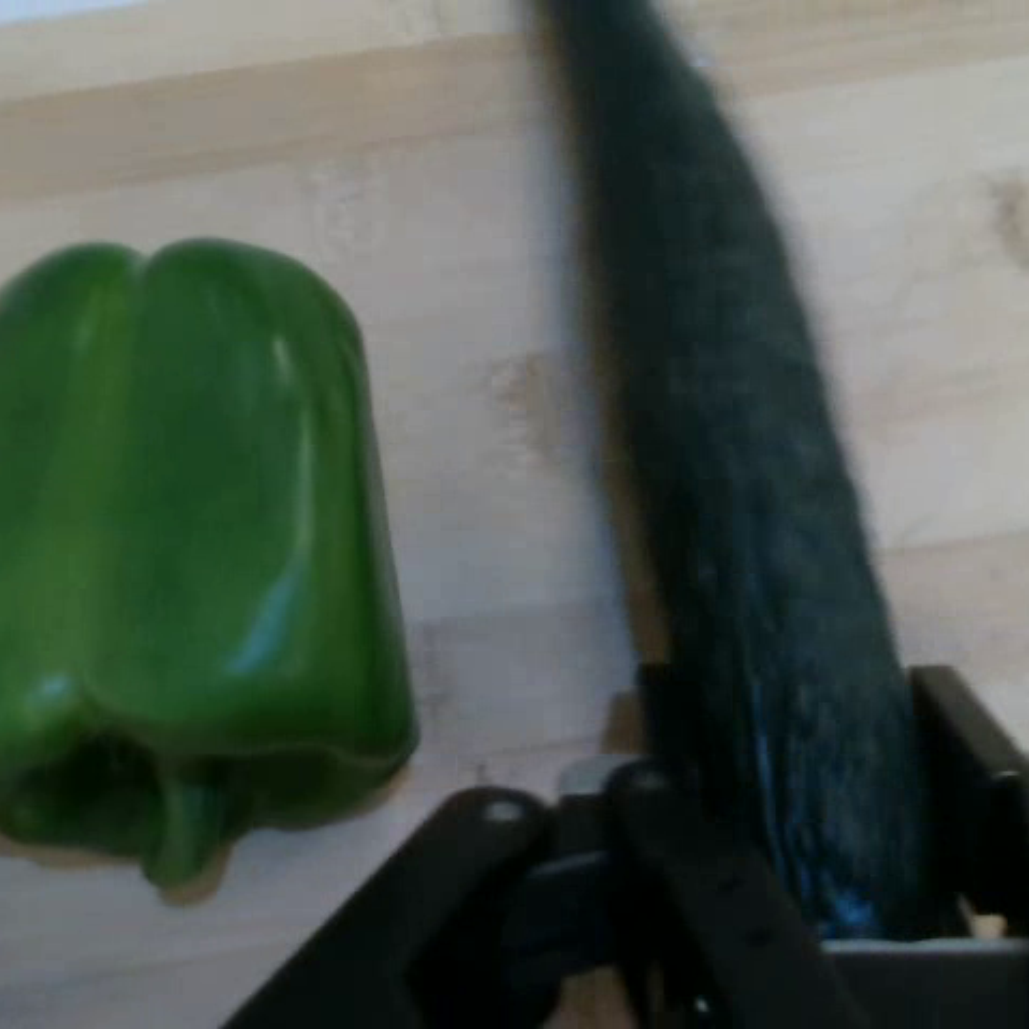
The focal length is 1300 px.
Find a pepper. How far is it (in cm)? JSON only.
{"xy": [140, 535], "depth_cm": 16.3}
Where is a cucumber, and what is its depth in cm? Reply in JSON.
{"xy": [733, 428], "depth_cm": 16.8}
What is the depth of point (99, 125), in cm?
25.7
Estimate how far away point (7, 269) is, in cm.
24.7
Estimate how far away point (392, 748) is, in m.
0.18
